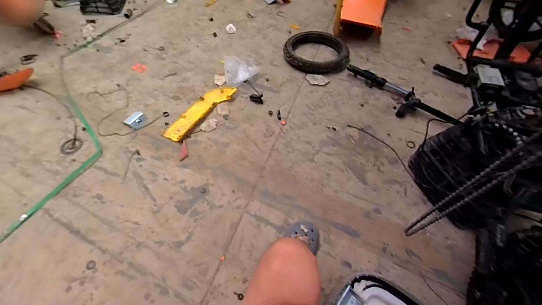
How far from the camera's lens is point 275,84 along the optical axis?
50.88 inches

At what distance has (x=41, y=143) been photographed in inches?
41.40

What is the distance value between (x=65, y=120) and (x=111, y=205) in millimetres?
559

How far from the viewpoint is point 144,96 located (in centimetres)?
123.8

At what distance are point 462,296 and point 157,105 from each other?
1.41 meters

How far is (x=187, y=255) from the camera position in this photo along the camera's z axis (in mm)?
804

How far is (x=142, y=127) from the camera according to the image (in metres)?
1.12

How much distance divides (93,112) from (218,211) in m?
0.81

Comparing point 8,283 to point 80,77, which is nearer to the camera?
point 8,283

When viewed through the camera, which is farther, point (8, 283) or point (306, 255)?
point (8, 283)

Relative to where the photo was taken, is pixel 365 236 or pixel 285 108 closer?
pixel 365 236

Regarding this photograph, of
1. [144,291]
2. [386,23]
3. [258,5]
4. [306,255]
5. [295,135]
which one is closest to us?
[306,255]

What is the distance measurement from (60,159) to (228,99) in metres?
0.75

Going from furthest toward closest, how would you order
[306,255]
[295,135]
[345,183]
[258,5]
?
1. [258,5]
2. [295,135]
3. [345,183]
4. [306,255]

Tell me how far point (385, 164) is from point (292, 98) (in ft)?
1.77

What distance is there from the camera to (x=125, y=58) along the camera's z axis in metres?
1.42

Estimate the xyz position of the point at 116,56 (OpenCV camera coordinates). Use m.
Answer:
(-0.907, -0.562, 1.436)

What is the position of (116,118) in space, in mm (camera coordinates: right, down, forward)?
(-727, -160, 1152)

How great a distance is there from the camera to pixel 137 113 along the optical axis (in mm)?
1141

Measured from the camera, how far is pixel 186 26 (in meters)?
1.62

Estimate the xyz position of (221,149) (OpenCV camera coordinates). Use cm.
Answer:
(-21.2, -1.3, 105.4)

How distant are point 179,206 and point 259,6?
1.60 m

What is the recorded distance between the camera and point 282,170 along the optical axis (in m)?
1.00
